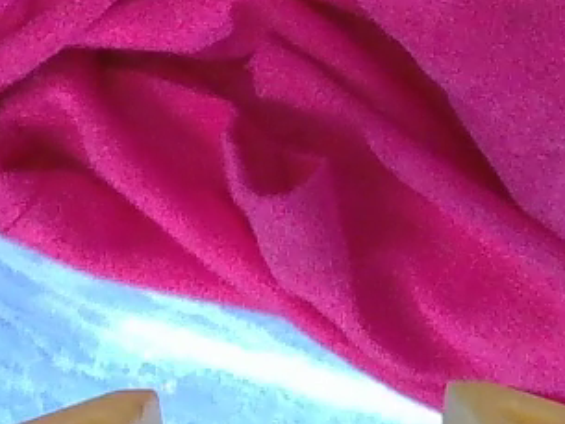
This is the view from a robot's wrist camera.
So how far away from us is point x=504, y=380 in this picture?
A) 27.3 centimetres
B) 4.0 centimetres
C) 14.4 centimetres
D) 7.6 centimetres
C)
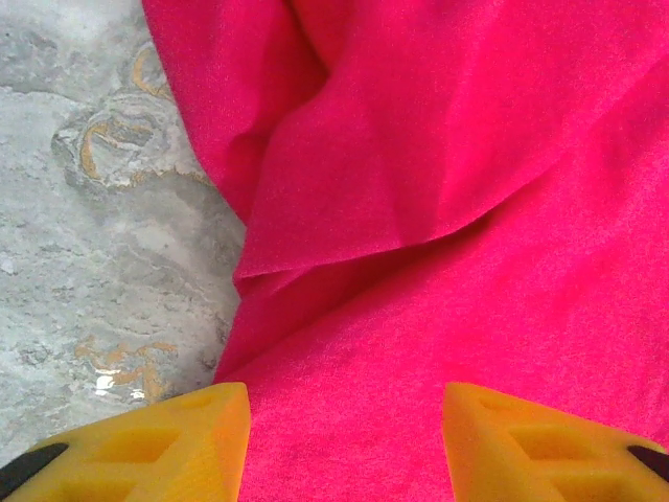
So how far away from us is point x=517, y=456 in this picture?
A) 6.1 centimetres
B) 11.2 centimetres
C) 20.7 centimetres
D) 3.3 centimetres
A)
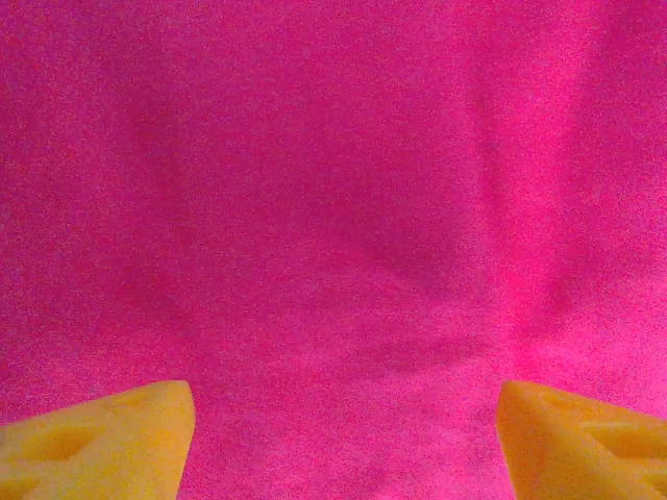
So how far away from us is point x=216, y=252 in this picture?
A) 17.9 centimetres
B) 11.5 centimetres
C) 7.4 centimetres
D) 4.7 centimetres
B)
